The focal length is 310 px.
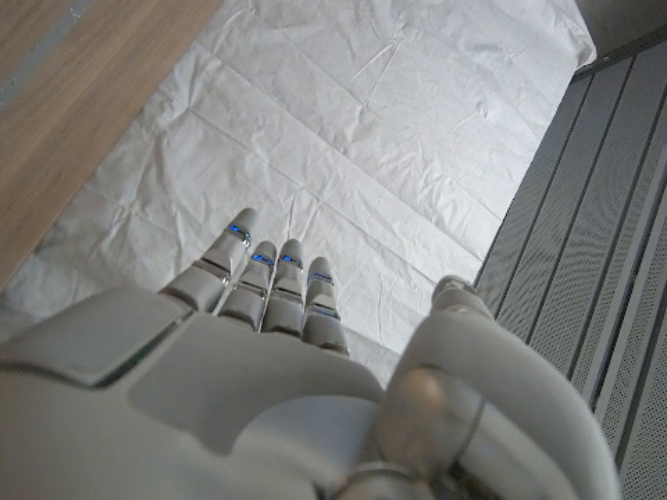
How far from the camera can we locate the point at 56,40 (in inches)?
11.70

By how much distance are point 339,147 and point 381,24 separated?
28.9 cm

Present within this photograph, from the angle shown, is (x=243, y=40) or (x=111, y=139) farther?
(x=243, y=40)

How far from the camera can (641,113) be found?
1472mm

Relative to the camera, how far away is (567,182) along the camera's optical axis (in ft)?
5.28

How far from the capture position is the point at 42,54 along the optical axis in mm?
291

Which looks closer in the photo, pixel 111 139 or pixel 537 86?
pixel 111 139

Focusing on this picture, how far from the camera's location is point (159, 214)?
538 mm

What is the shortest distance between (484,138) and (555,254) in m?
0.95

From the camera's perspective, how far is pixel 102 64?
37.4 centimetres

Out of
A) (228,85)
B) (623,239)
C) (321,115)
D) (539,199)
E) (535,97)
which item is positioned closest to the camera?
(228,85)

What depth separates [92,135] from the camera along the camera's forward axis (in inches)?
17.42

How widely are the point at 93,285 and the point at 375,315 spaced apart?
0.55m

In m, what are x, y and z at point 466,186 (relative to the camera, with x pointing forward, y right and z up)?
(0.817, 0.350, 0.153)

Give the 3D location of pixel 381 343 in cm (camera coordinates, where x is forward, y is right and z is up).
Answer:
(72.8, 11.4, -20.7)

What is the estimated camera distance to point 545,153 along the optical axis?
6.020ft

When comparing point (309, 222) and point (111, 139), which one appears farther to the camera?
point (309, 222)

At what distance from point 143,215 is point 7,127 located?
235 mm

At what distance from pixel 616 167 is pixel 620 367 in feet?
2.89

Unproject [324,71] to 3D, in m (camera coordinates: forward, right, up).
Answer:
(0.670, -0.019, 0.354)

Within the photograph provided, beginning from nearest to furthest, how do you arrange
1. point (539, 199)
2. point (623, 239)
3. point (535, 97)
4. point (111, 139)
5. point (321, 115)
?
point (111, 139) < point (321, 115) < point (535, 97) < point (623, 239) < point (539, 199)

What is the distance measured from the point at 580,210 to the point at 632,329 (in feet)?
1.98

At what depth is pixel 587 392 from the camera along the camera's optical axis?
1.10m
